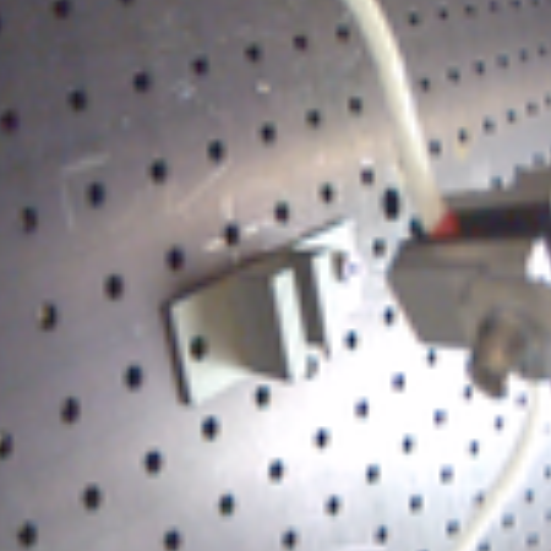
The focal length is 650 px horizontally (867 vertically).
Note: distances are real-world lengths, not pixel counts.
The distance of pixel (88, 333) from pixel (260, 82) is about 9.6 centimetres.
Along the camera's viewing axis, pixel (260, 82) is 24.2 centimetres out.
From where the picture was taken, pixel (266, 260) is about 24.2 centimetres away.
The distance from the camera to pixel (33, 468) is 19.3 centimetres.
